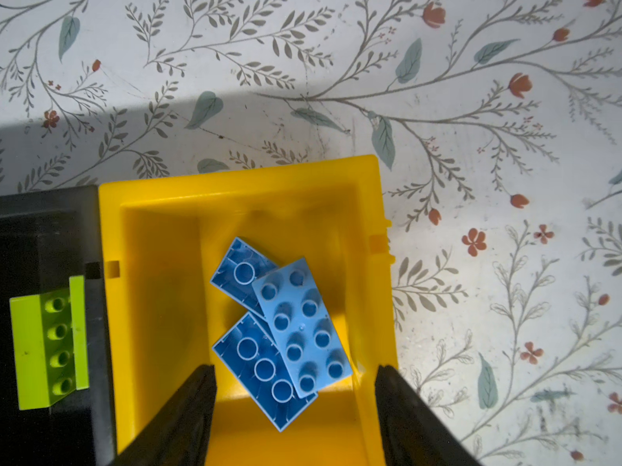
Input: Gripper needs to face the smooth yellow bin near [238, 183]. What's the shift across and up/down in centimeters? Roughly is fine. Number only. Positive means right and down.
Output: -3, -5
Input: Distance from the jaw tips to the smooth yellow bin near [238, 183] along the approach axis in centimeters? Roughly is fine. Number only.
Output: 5
